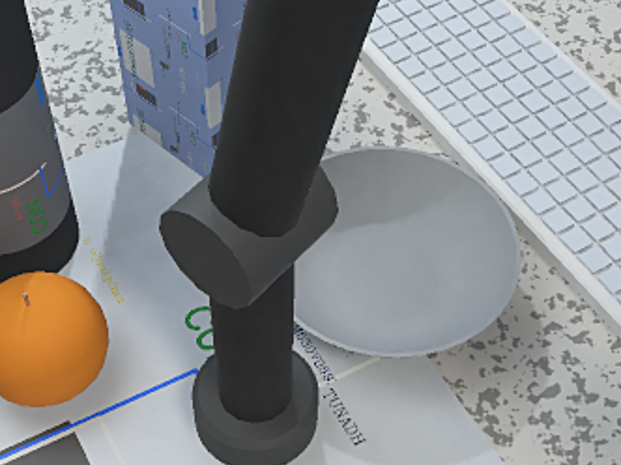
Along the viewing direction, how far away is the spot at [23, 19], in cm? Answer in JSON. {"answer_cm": 57.8}
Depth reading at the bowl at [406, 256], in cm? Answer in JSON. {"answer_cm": 72.5}
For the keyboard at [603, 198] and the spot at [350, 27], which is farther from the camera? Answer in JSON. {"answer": "keyboard at [603, 198]"}
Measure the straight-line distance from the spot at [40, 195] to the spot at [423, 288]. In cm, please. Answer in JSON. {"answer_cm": 25.1}
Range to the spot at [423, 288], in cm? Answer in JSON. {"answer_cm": 70.9}
